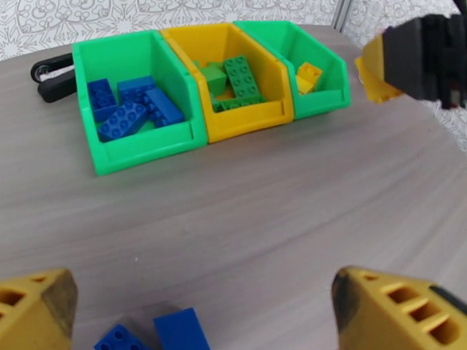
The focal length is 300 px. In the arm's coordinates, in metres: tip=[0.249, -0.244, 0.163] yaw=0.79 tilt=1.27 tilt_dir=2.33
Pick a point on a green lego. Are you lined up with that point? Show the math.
Green lego: at (240, 77)
Where the gripper would land, going straight down: (180, 337)
Error right in the image ≈ 0.068 m
Error up in the image ≈ 0.314 m
Image right, in the arm's axes = (cos(yaw), sin(yaw)) = (cos(0.79), sin(0.79)) = (0.704, 0.710)
Image up, in the arm's axes = (-sin(yaw), cos(yaw)) = (-0.710, 0.704)
Move = error right × image right + error up × image up = 0.068 × (0.704, 0.710) + 0.314 × (-0.710, 0.704) = (-0.175, 0.269) m
New position = tip + move = (0.249, -0.244) + (-0.175, 0.269) = (0.074, 0.025) m
Distance to move = √((-0.175)² + 0.269²) = 0.321 m
Lined up (within 0.02 m)? 0.321 ≥ 0.02, so no
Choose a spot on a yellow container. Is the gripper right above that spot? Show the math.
Yellow container: at (211, 42)
Where the gripper would land, going straight down: (180, 337)
Error right in the image ≈ 0.027 m
Error up in the image ≈ 0.385 m
Image right, in the arm's axes = (cos(yaw), sin(yaw)) = (cos(0.79), sin(0.79)) = (0.704, 0.710)
Image up, in the arm's axes = (-sin(yaw), cos(yaw)) = (-0.710, 0.704)
Move = error right × image right + error up × image up = 0.027 × (0.704, 0.710) + 0.385 × (-0.710, 0.704) = (-0.254, 0.290) m
New position = tip + move = (0.249, -0.244) + (-0.254, 0.290) = (-0.005, 0.046) m
Distance to move = √((-0.254)² + 0.290²) = 0.386 m
Lined up (within 0.02 m)? 0.386 ≥ 0.02, so no
